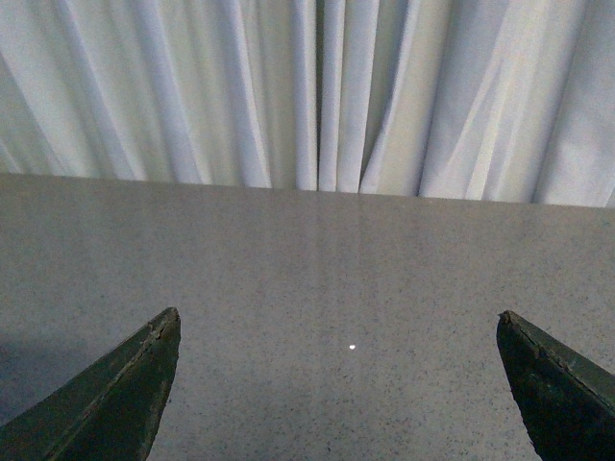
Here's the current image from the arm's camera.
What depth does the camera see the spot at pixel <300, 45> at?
Depth: 54.6 centimetres.
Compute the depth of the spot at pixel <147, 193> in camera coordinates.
I'd estimate 69.6 centimetres.
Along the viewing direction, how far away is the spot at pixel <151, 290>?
The depth is 46.4 centimetres.
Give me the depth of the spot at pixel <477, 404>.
Looks like 32.4 centimetres.
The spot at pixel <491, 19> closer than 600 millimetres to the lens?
Yes
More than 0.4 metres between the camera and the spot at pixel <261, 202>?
Yes
